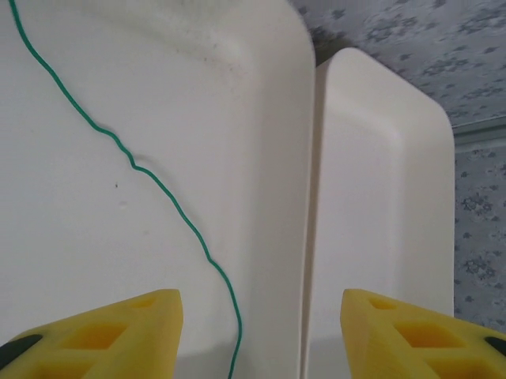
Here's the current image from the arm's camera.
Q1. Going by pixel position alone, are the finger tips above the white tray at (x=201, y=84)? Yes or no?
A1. No.

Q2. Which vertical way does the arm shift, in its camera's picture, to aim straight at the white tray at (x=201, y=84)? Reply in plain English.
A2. Up, as the camera sees it.

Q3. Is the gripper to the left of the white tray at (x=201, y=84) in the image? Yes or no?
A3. No

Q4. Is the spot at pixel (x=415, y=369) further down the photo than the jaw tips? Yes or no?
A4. Yes.

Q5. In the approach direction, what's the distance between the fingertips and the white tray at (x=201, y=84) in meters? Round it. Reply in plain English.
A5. Still 0.23 metres.

